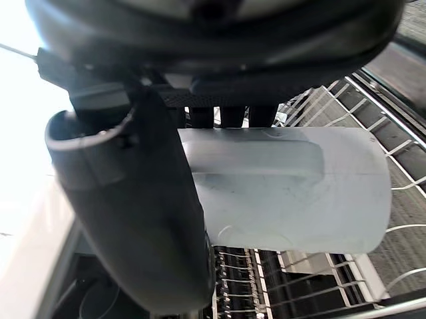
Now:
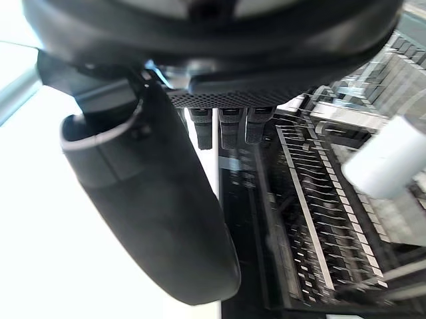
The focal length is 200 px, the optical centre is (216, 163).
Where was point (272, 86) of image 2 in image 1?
on the gripper
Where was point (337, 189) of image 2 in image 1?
hidden
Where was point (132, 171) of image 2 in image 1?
on the gripper
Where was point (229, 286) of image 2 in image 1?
on the gripper
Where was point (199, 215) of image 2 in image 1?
on the gripper
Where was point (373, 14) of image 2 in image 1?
on the gripper
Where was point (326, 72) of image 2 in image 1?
on the gripper
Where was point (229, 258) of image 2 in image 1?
on the gripper
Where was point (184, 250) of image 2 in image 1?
moved
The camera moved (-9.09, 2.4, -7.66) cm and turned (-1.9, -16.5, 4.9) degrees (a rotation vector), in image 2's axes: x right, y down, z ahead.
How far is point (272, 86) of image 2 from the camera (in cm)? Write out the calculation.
In image 1: it moves with the camera, so can't triangulate
Estimated depth: about 5.8 cm
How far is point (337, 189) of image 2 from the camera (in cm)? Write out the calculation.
In image 1: hidden, so can't triangulate
Estimated depth: about 48.3 cm
